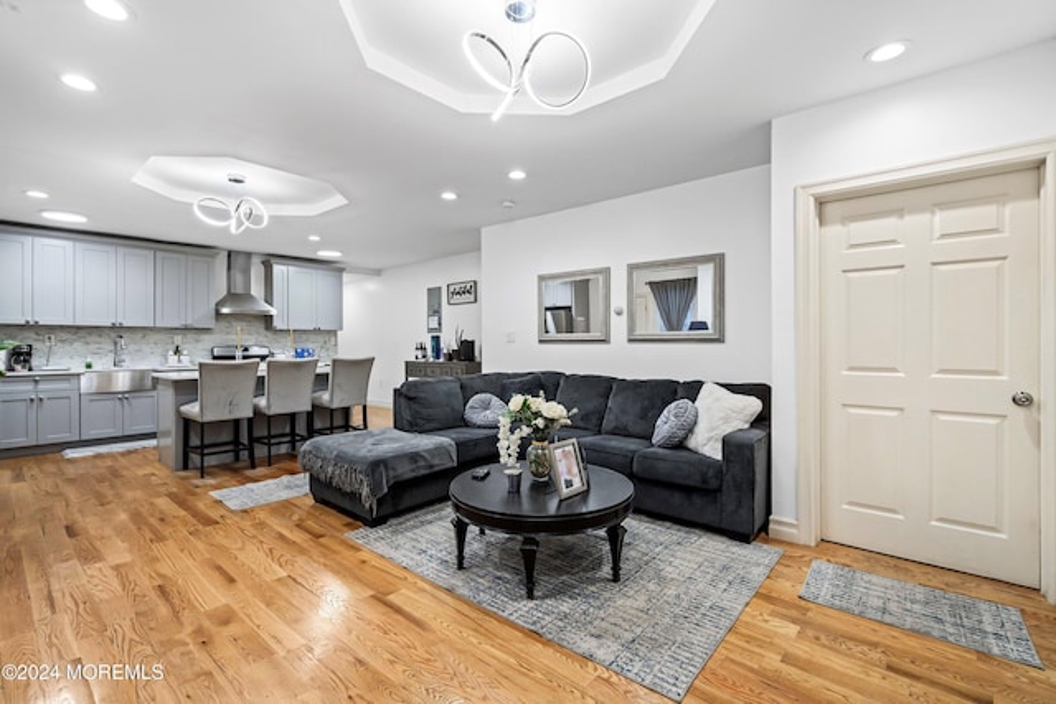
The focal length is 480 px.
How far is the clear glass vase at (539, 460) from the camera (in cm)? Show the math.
Opposite edges: (536, 440), (539, 481)
Physical size ≈ 22.3 cm
Size in the image = √((539 − 536)² + (481 − 440)²) = 41 px
Distance from the camera = focal length × physical size ÷ size in the image = 480 × 22.3 ÷ 41 = 261.1 cm
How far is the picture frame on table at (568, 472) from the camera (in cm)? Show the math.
Opposite edges: (560, 441), (574, 496)
Physical size ≈ 29.5 cm
Size in the image = √((574 − 560)² + (496 − 441)²) = 57 px
Distance from the camera = focal length × physical size ÷ size in the image = 480 × 29.5 ÷ 57 = 248.4 cm
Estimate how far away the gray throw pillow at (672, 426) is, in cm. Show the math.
Opposite edges: (691, 400), (660, 447)
Physical size ≈ 38.1 cm
Size in the image = √((691 − 660)² + (447 − 400)²) = 56 px
Distance from the camera = focal length × physical size ÷ size in the image = 480 × 38.1 ÷ 56 = 326.6 cm
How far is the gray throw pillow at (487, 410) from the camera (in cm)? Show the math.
Opposite edges: (464, 408), (506, 408)
Physical size ≈ 37.1 cm
Size in the image = 506 − 464 = 42 px
Distance from the camera = focal length × physical size ÷ size in the image = 480 × 37.1 ÷ 42 = 424.0 cm
